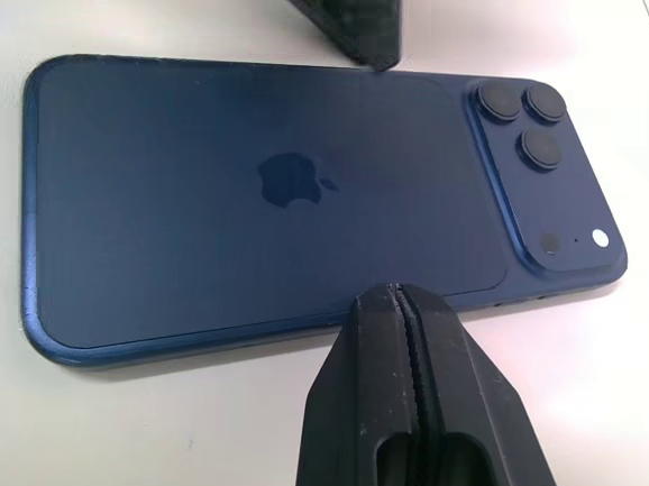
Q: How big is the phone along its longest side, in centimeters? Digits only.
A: 16.2
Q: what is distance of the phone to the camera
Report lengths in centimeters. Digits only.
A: 10.4
